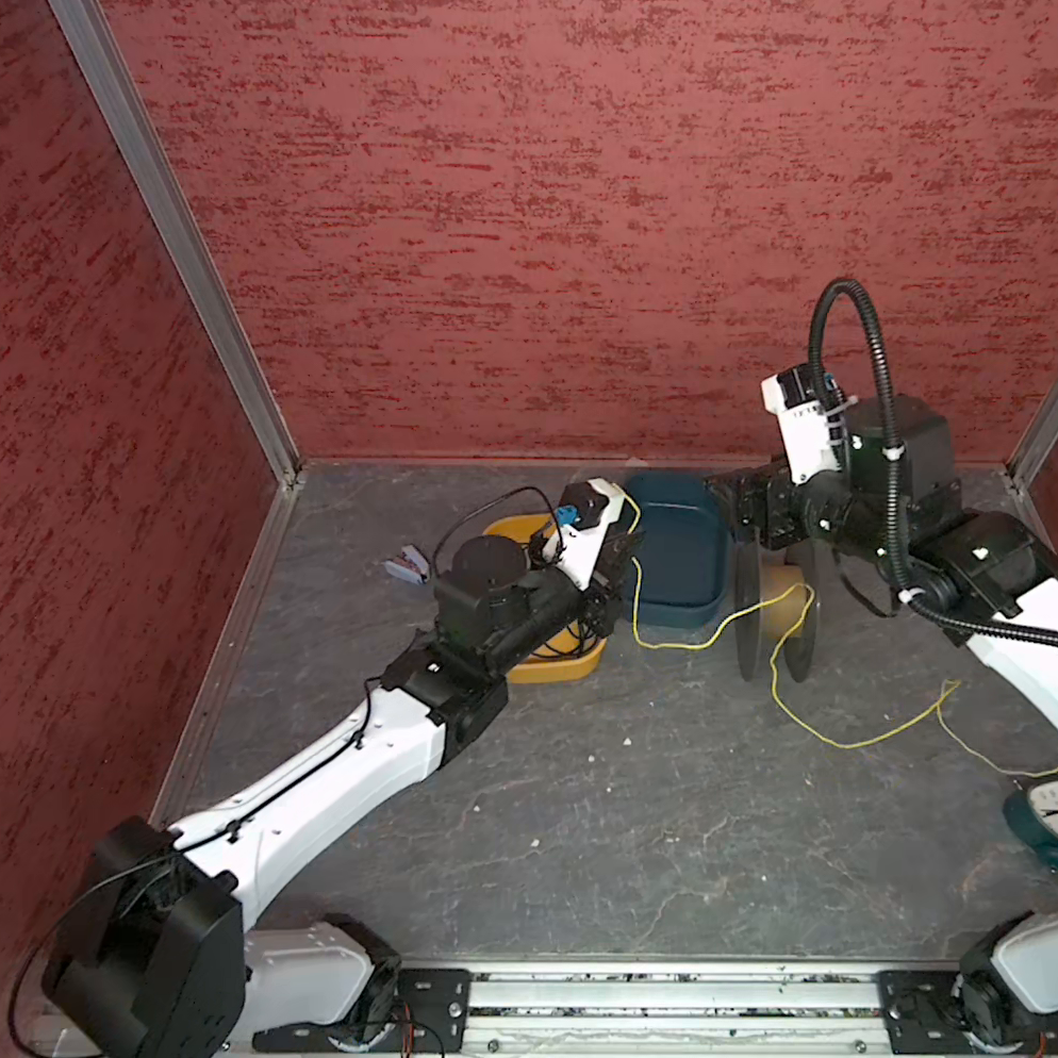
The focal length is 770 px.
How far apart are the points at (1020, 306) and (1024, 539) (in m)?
0.681
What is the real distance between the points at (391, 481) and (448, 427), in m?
0.125
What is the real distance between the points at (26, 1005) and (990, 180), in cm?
134.3
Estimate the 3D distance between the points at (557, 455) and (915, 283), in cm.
59.5
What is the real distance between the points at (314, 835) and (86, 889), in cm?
11.9
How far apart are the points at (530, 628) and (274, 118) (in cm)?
66.2
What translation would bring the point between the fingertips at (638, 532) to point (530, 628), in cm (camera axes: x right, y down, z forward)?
-9.3, 8.2, -10.3
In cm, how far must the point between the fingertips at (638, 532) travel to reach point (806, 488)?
19.1
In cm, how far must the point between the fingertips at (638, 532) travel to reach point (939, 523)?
30.0
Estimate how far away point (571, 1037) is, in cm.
75.1
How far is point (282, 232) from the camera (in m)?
0.972
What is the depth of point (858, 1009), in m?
0.771
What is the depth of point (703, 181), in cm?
90.2
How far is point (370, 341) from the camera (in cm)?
109.2
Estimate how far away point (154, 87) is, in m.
0.842
